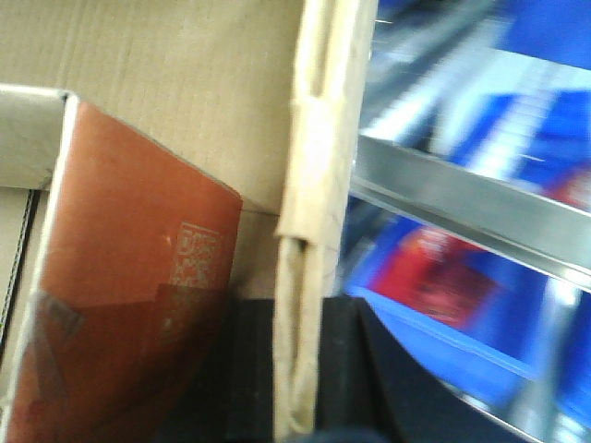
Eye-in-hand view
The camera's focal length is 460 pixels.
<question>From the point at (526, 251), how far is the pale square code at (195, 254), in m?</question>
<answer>0.452 metres</answer>
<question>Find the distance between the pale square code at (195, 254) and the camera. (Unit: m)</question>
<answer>0.152 metres</answer>
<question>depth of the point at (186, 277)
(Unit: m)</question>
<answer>0.146 metres</answer>
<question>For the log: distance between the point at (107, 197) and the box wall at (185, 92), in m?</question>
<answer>0.193 metres</answer>
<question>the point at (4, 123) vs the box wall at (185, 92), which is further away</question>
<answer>the box wall at (185, 92)</answer>
